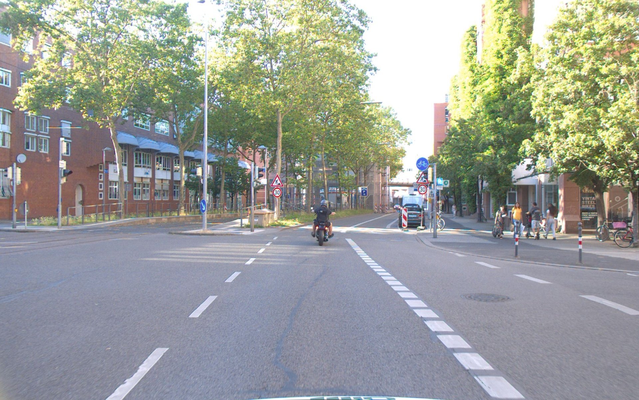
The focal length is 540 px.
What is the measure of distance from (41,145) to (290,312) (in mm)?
52000

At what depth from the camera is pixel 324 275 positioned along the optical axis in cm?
1097

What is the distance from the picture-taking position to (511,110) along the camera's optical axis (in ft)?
90.8

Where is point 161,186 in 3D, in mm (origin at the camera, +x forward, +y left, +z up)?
(73931, 22444, 1399)

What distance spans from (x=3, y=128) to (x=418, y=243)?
40486 millimetres

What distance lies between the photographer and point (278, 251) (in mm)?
16251

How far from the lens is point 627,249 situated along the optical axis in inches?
742

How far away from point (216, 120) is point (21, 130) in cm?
1722

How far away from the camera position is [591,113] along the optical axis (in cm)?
2247

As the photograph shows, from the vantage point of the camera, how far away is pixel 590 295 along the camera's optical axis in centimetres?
860

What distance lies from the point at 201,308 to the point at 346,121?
1934 inches

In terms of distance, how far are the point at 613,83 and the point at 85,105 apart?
29016 mm

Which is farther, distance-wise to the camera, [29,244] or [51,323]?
[29,244]

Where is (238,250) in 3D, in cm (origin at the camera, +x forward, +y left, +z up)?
(1645, 263, -156)

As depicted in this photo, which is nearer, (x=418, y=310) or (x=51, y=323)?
(x=51, y=323)

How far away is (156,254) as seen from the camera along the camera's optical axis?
15104mm

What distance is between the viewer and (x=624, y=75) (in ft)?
67.9

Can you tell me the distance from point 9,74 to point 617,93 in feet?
153

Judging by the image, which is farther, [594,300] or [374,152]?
[374,152]

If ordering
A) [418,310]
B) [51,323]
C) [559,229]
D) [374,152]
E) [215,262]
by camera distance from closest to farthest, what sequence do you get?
1. [51,323]
2. [418,310]
3. [215,262]
4. [559,229]
5. [374,152]

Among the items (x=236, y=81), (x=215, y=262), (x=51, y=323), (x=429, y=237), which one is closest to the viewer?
(x=51, y=323)

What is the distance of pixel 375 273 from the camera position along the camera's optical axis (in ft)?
36.9

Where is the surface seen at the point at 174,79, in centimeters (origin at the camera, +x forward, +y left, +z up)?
(3569, 998, 742)
